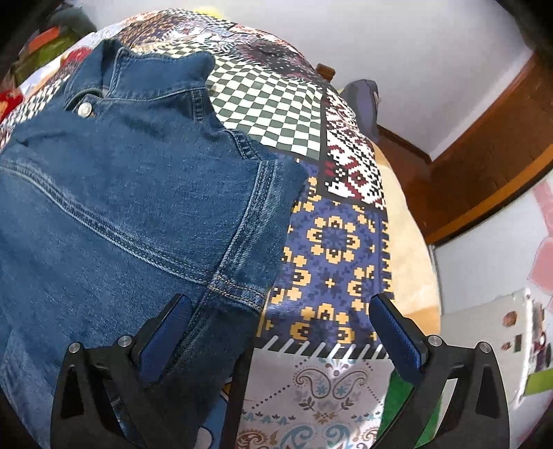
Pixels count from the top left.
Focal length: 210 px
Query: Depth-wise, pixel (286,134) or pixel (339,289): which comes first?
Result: pixel (339,289)
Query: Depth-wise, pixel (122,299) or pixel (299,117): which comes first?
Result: pixel (122,299)
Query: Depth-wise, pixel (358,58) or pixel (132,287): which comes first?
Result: pixel (132,287)
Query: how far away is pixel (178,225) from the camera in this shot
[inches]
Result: 5.0
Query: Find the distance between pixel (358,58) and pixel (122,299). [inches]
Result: 61.0
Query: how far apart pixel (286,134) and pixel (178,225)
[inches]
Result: 5.8
